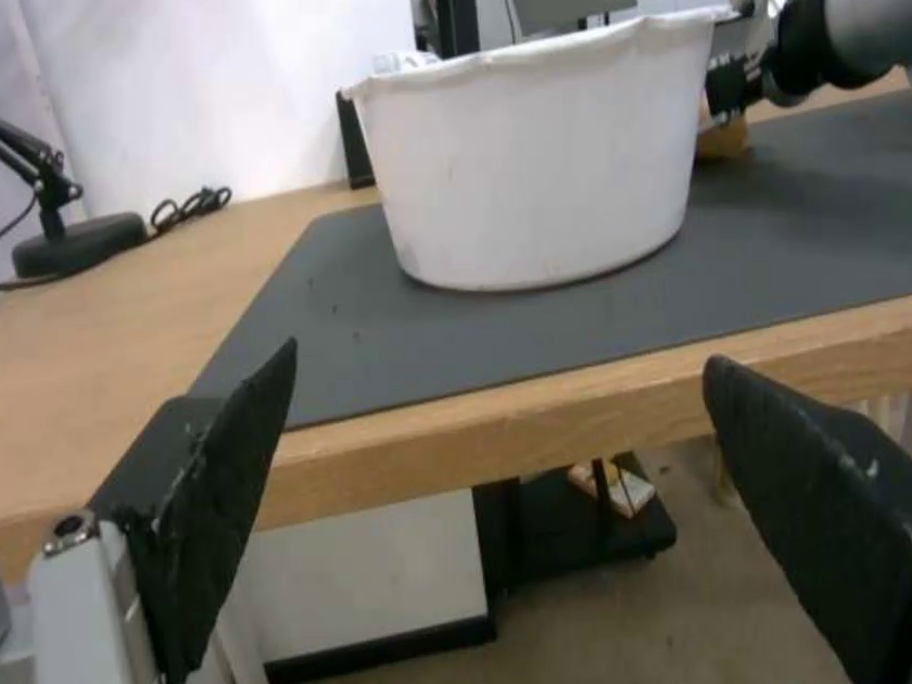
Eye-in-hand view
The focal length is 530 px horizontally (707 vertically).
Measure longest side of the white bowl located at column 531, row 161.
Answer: 182 mm
